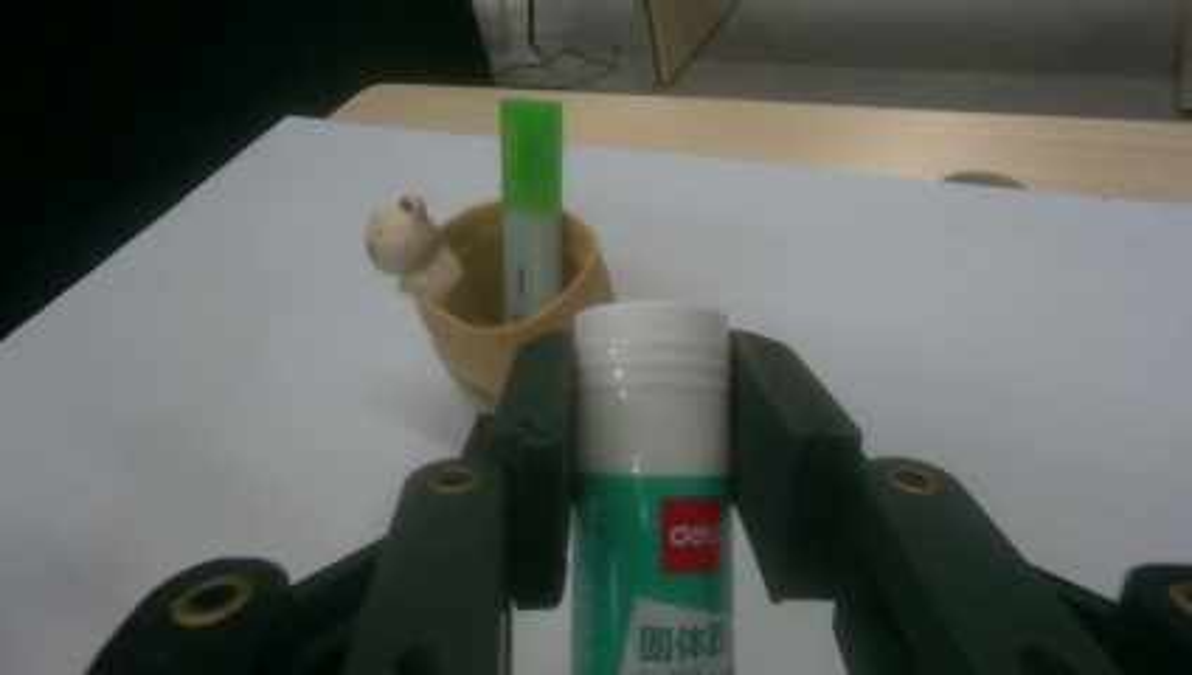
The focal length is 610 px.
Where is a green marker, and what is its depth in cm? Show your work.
Location: (529, 212)
Opposite edges: (504, 211), (561, 209)
Apparent span = sqrt((561 - 504)^2 + (211 - 209)^2) = 57 px
Actual span ≈ 1.9 cm
Distance = focal length * actual span / apparent span = 610 * 1.9 / 57 = 20.3 cm
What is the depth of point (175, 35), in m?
0.886
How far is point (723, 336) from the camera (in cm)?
9.4
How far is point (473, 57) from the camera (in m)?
1.347
